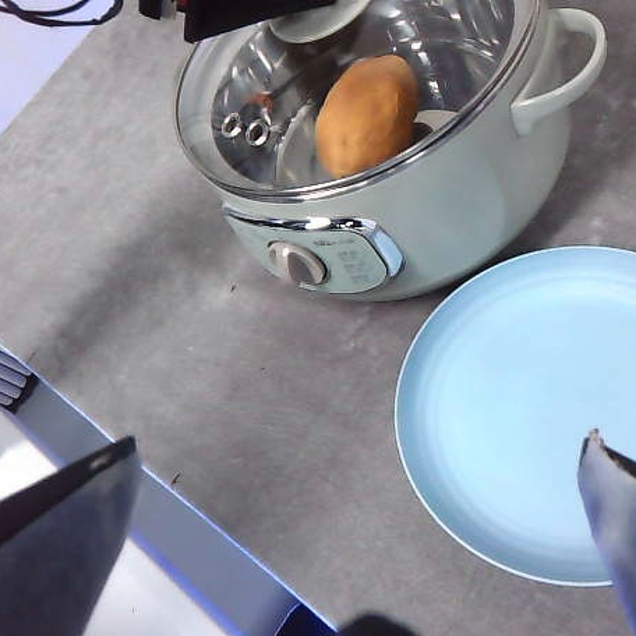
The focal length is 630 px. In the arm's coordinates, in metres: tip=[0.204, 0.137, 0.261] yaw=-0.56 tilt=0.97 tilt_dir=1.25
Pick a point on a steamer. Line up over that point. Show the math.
Steamer: at (434, 211)
Where the gripper would land: (512, 619)
Error right in the image: about -0.006 m
Error up in the image: about 0.200 m
Image right, in the arm's axes = (cos(yaw), sin(yaw)) = (cos(-0.56), sin(-0.56)) = (0.847, -0.531)
Image up, in the arm's axes = (-sin(yaw), cos(yaw)) = (0.531, 0.847)
Move = error right * image right + error up * image up = -0.006 * (0.847, -0.531) + 0.200 * (0.531, 0.847) = (0.101, 0.173) m
New position = tip + move = (0.204, 0.137) + (0.101, 0.173) = (0.305, 0.310) m
Distance to move = sqrt(0.101^2 + 0.173^2) = 0.200 m
Lined up already (within 0.02 m)? 0.200 >= 0.02, so no
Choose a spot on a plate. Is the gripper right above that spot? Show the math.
Plate: at (580, 412)
Where the gripper would land: (512, 619)
Error right in the image: about 0.054 m
Error up in the image: about 0.107 m
Image right, in the arm's axes = (cos(yaw), sin(yaw)) = (cos(-0.56), sin(-0.56)) = (0.847, -0.531)
Image up, in the arm's axes = (-sin(yaw), cos(yaw)) = (0.531, 0.847)
Move = error right * image right + error up * image up = 0.054 * (0.847, -0.531) + 0.107 * (0.531, 0.847) = (0.103, 0.062) m
New position = tip + move = (0.204, 0.137) + (0.103, 0.062) = (0.307, 0.199) m
Distance to move = sqrt(0.103^2 + 0.062^2) = 0.120 m
Lined up (within 0.02 m)? 0.120 >= 0.02, so no
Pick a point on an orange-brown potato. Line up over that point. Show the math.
Orange-brown potato: at (366, 116)
Where the gripper would land: (512, 619)
Error right in the image: about -0.046 m
Error up in the image: about 0.285 m
Image right, in the arm's axes = (cos(yaw), sin(yaw)) = (cos(-0.56), sin(-0.56)) = (0.847, -0.531)
Image up, in the arm's axes = (-sin(yaw), cos(yaw)) = (0.531, 0.847)
Move = error right * image right + error up * image up = -0.046 * (0.847, -0.531) + 0.285 * (0.531, 0.847) = (0.112, 0.266) m
New position = tip + move = (0.204, 0.137) + (0.112, 0.266) = (0.316, 0.403) m
Distance to move = sqrt(0.112^2 + 0.266^2) = 0.289 m
Lined up already (within 0.02 m)? 0.289 >= 0.02, so no
